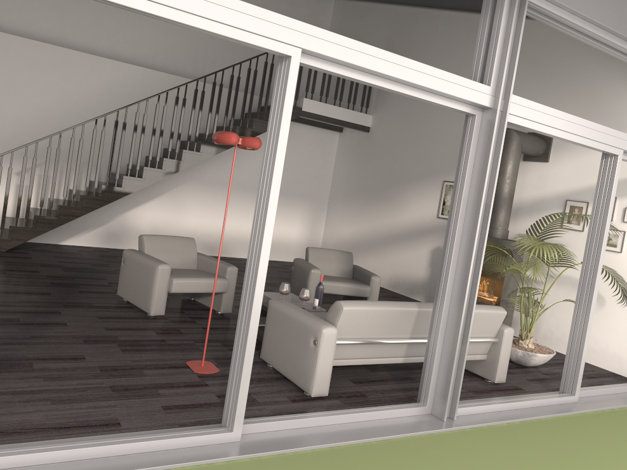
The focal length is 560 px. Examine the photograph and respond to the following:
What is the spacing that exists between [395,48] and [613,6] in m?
5.96

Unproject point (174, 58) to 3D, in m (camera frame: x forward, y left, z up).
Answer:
(10.28, 2.57, 3.26)

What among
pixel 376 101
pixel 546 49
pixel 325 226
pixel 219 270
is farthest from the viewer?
pixel 325 226

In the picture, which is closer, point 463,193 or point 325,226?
point 463,193

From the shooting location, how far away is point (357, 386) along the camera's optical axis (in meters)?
4.47

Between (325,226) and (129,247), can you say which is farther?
(325,226)

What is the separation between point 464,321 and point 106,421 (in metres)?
2.42

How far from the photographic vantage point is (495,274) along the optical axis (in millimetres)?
6876

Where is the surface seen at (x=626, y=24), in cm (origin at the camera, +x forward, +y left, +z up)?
(442, -249, 168)

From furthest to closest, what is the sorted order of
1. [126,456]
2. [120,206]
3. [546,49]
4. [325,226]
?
1. [325,226]
2. [120,206]
3. [546,49]
4. [126,456]

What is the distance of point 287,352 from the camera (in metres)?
4.30

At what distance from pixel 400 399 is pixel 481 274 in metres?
3.12

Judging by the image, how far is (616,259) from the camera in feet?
20.8

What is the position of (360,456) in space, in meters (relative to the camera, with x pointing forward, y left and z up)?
(3.29, -0.27, -1.27)

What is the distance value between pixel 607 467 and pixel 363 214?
6.95 m

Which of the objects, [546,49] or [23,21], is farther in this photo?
[23,21]

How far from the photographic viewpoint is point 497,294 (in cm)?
729

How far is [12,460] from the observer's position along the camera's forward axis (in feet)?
8.44

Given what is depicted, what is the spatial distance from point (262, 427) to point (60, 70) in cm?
717

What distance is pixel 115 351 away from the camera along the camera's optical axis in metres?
4.37

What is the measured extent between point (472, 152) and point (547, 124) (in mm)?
720

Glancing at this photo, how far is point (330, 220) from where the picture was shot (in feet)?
36.8

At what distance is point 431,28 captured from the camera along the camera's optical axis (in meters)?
9.21
